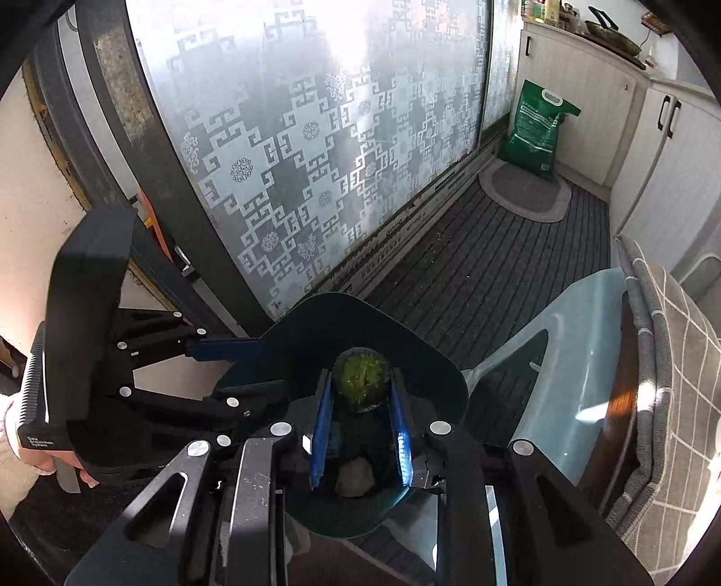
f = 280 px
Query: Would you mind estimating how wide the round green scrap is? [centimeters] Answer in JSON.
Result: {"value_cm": 2}
